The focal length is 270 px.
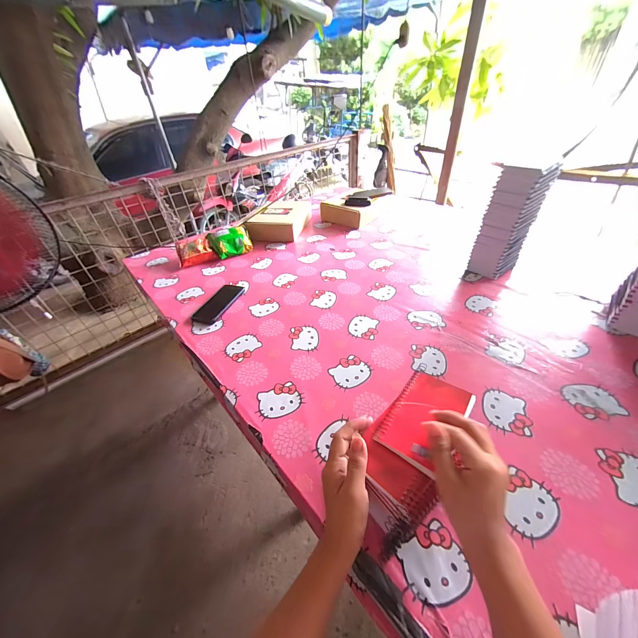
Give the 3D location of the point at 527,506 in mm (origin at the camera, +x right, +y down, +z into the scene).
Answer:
(280, 252, 366)

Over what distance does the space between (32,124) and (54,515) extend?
2.07 metres

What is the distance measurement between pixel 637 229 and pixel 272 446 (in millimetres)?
1833

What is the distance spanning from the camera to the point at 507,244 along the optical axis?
714 mm

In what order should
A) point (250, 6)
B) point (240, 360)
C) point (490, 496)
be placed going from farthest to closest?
point (250, 6), point (240, 360), point (490, 496)

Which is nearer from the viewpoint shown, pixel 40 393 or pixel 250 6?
pixel 40 393

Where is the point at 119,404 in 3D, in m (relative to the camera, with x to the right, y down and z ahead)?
(-0.954, 0.408, 1.302)

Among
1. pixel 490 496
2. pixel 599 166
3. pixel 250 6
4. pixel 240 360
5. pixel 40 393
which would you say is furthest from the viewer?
pixel 250 6

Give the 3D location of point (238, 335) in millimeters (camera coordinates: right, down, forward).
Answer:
(-199, 42, 669)

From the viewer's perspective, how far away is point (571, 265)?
58.37 inches

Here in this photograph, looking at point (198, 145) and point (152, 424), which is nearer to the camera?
point (152, 424)

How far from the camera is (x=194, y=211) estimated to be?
3.924ft

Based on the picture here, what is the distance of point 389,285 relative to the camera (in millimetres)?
791

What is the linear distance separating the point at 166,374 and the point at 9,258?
757 millimetres

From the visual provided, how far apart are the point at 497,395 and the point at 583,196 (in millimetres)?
1476

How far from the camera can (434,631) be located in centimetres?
28.6

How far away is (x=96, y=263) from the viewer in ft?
3.42

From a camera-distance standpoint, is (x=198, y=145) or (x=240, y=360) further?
(x=198, y=145)

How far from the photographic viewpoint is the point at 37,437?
1.12 metres

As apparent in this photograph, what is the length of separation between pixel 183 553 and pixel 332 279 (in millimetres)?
1194

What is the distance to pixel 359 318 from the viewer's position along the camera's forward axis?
2.252 ft

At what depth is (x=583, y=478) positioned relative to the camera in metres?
0.39

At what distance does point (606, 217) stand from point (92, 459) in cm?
273.8
